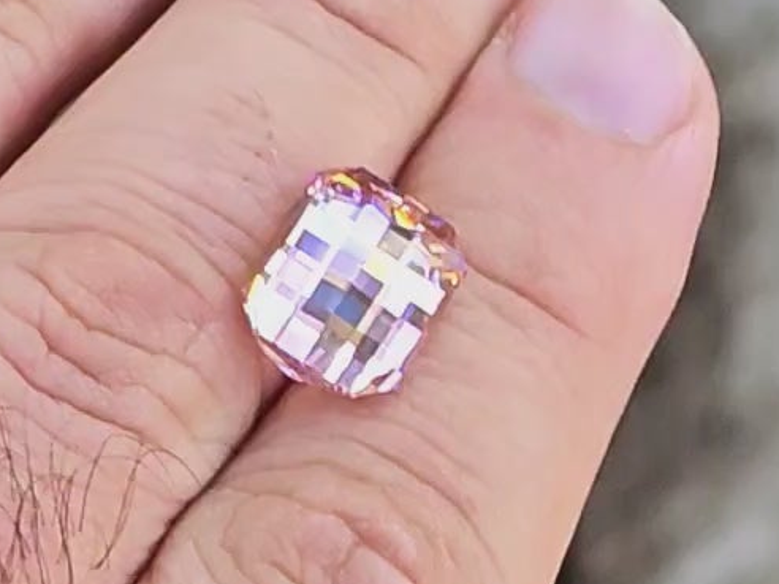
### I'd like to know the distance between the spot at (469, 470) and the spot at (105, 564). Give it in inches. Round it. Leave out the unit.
1

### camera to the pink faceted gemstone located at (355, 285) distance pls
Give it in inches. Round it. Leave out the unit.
8

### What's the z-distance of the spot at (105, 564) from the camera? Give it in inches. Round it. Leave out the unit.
8

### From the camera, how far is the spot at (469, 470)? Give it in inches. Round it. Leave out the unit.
8

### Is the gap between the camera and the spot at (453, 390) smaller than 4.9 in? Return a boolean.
false

